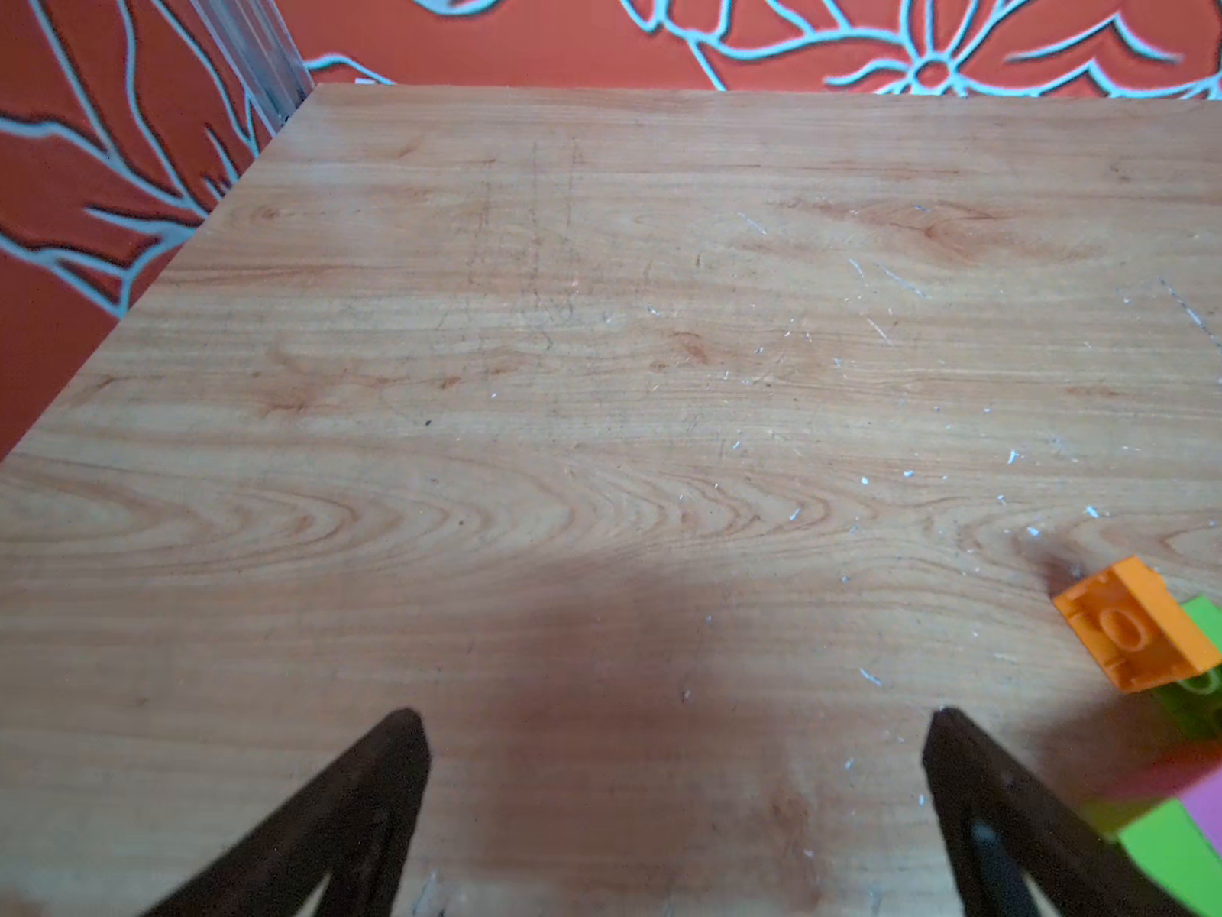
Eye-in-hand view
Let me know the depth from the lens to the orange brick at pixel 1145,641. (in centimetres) approx. 15.5 centimetres
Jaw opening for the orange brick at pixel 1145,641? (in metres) approx. 0.032 metres
